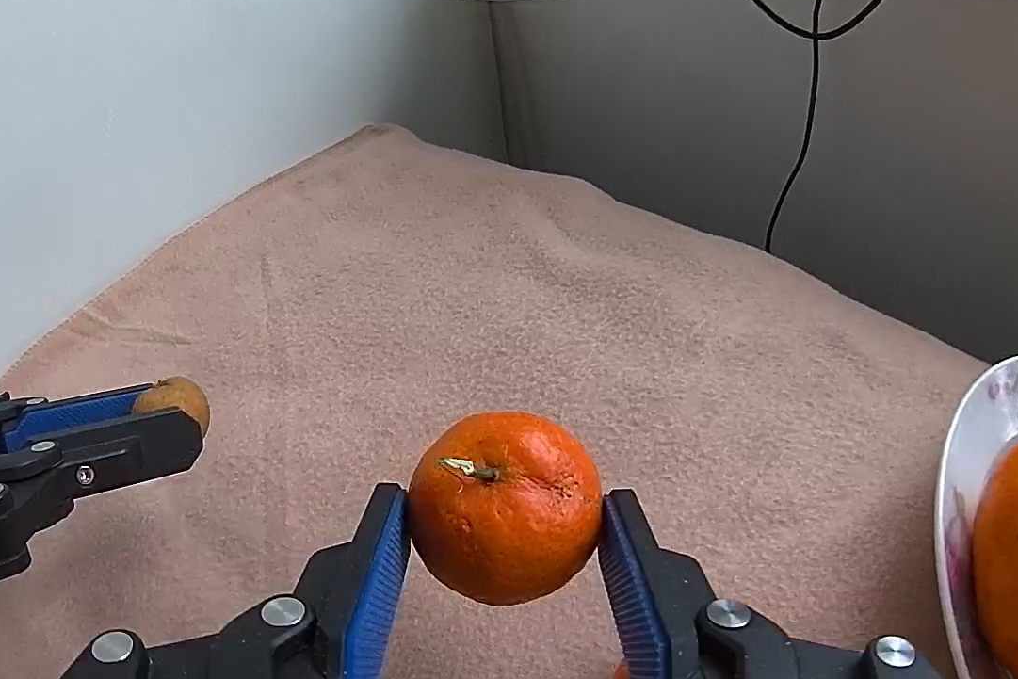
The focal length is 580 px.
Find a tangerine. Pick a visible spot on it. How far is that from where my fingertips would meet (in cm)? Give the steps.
Where the fingertips would meet: pixel (502, 515), depth: about 12.9 cm
Tangerine: pixel (507, 508), depth: about 10.4 cm
Forward = object depth - fingertip depth = 10.4 - 12.9 = -2.5 cm
Right of the fingertips: about 0.1 cm
Down from the fingertips: about -0.9 cm
Distance = sqrt(forward^2 + right^2 + down^2) = sqrt((-2.5)^2 + 0.1^2 + (-0.9)^2) = 2.7 cm
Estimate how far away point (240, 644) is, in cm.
6.8
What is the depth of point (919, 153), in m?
0.271
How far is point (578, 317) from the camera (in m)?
0.238
